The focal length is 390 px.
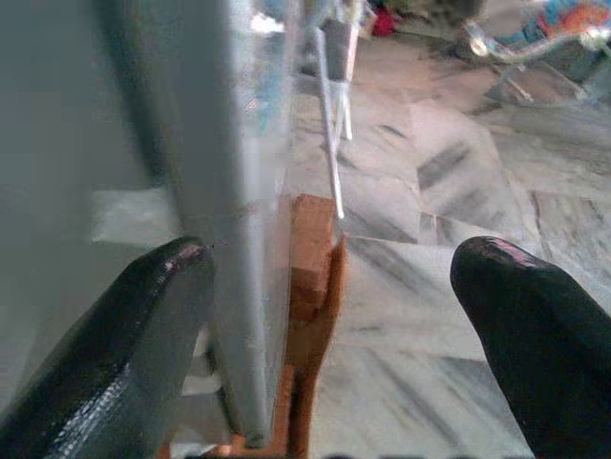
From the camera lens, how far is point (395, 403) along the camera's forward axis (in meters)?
0.808

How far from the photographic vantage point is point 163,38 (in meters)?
0.113

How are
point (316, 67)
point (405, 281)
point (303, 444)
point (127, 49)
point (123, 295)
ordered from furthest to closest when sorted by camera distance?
point (405, 281) > point (316, 67) > point (303, 444) > point (127, 49) > point (123, 295)

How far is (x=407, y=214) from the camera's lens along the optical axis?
1165 mm

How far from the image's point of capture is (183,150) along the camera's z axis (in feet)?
0.482

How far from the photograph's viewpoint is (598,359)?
61 mm

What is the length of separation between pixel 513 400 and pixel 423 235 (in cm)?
107.7

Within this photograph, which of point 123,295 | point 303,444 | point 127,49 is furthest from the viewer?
point 303,444

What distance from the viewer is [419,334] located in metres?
0.912

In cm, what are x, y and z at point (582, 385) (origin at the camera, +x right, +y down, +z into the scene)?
(4.3, 2.4, 6.0)

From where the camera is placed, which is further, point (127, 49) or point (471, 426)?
point (471, 426)

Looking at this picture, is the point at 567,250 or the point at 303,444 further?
the point at 567,250

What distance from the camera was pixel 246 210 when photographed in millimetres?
178

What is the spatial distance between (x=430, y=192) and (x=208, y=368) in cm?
106.3

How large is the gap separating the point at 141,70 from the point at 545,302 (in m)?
0.124

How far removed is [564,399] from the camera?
0.063 m

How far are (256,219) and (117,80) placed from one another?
0.280 ft

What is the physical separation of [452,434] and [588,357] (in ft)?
2.812

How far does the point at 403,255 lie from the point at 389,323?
0.213 m

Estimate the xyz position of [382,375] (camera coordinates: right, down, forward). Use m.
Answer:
(0.162, 0.319, 0.843)

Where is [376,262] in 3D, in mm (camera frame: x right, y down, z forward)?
(183, 90, 1035)

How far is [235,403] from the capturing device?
0.389 metres

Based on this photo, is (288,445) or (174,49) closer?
(174,49)
